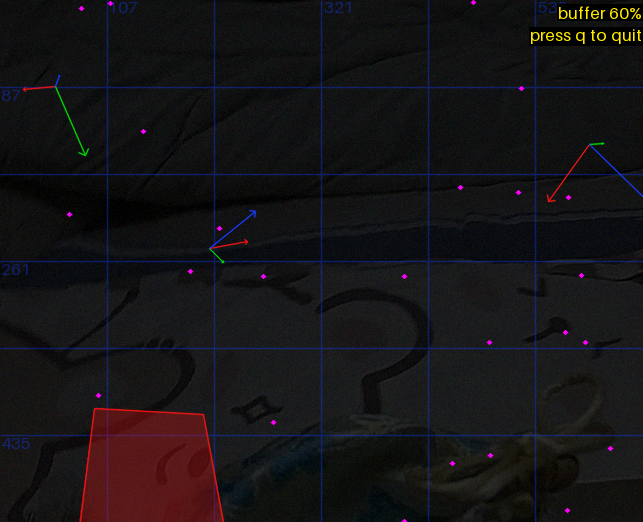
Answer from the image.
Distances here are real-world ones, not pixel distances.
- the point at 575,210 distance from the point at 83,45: 62 cm.
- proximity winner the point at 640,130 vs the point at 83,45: The point at 640,130.
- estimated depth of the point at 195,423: 47 cm.
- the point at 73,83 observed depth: 76 cm.
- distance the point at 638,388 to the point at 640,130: 37 cm.
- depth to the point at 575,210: 63 cm.
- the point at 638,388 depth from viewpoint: 42 cm.
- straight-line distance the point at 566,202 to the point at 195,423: 41 cm.
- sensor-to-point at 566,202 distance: 65 cm.
